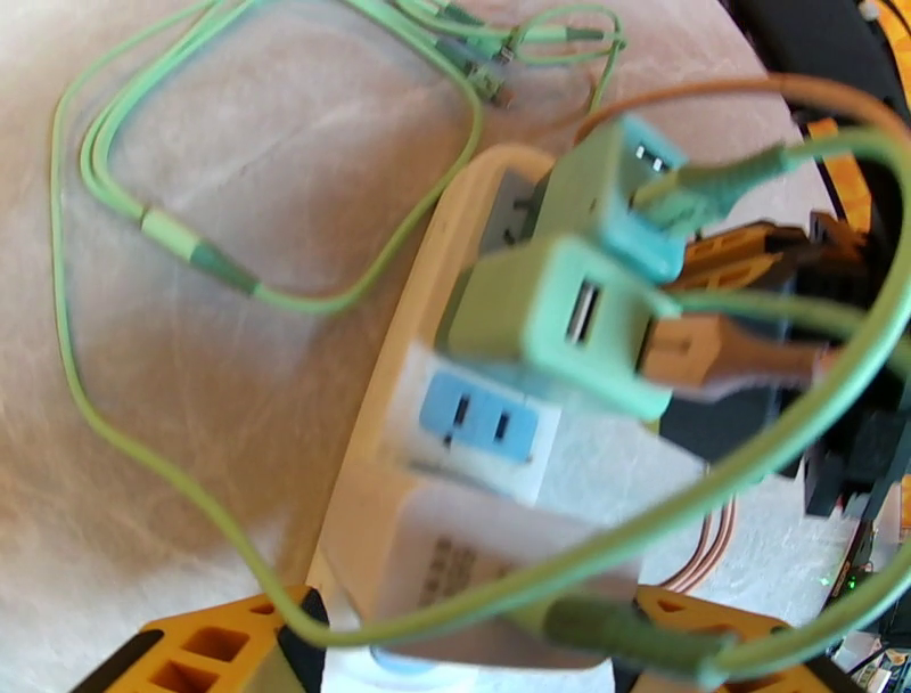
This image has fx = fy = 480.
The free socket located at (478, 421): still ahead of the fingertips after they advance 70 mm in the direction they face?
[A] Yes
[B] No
[B]
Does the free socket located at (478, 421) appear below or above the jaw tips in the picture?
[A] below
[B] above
[B]
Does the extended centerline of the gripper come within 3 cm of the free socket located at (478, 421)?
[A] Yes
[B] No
[A]
